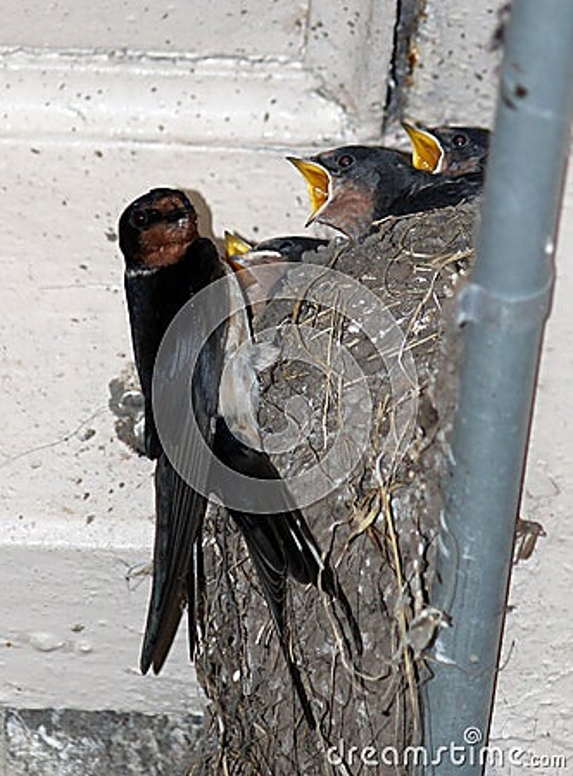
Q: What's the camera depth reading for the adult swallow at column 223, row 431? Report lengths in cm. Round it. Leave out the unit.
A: 72
